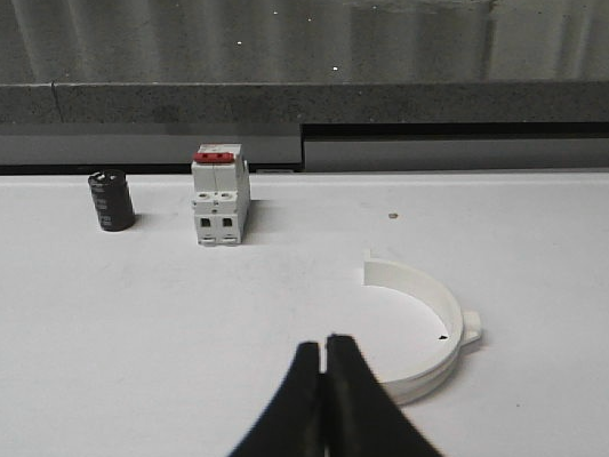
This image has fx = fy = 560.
distance from camera to the spot at pixel (411, 162)?
Options: 0.577 meters | 0.342 meters | 0.203 meters | 0.121 meters
0.577 meters

From the camera, how far is the spot at pixel (561, 173)?
Options: 0.993 meters | 0.563 meters
0.563 meters

i need the depth for the spot at pixel (510, 105)
Options: 1.073 meters | 0.354 meters | 0.742 meters | 0.513 meters
0.513 meters

Given the spot at pixel (299, 281) and the spot at pixel (597, 456), return the one farther from the camera.
Options: the spot at pixel (299, 281) | the spot at pixel (597, 456)
the spot at pixel (299, 281)

